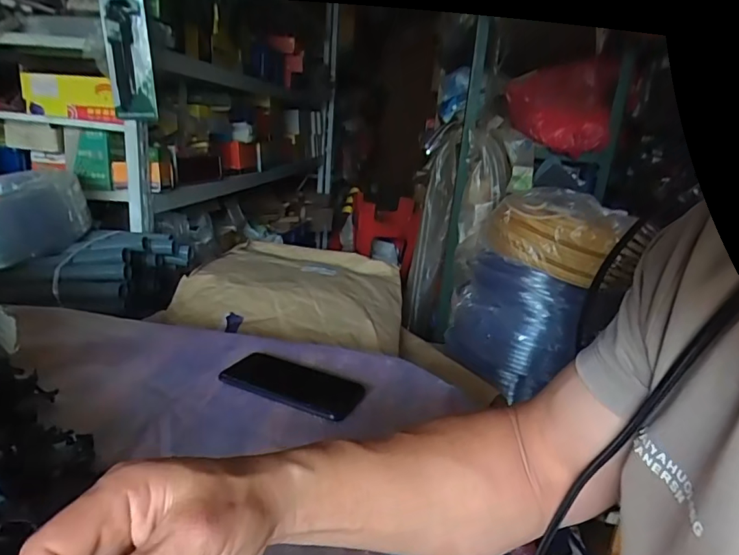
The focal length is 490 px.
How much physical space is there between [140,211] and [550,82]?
1.047m

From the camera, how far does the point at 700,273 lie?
23.7 centimetres

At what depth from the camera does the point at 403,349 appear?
44.36 inches

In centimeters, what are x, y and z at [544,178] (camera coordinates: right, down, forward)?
(42.2, -23.9, 117.8)

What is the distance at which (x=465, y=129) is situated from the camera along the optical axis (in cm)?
122.9

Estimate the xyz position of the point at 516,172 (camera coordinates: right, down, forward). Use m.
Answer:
(0.342, -0.243, 1.132)

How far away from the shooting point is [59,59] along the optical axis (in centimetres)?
96.8

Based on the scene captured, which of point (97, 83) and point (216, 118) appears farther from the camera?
point (216, 118)

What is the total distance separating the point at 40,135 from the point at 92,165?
0.114 meters

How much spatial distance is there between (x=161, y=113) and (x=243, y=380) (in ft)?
2.426

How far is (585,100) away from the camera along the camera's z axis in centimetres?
121.1

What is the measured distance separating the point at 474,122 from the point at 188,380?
957 millimetres

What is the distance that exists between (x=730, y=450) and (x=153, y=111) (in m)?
1.069

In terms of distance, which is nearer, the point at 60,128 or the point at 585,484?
the point at 585,484

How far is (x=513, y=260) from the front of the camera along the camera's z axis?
3.299 feet

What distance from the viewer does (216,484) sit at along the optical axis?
232mm

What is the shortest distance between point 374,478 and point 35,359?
0.461 m

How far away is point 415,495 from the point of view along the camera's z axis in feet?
1.014

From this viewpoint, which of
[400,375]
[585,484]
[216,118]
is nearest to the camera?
[585,484]

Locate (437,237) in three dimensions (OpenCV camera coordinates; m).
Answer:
(0.190, -0.111, 1.354)

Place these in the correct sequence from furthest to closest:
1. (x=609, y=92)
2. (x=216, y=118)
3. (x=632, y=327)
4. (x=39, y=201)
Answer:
(x=216, y=118)
(x=609, y=92)
(x=39, y=201)
(x=632, y=327)

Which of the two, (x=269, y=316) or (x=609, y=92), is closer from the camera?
(x=269, y=316)

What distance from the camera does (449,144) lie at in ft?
4.242
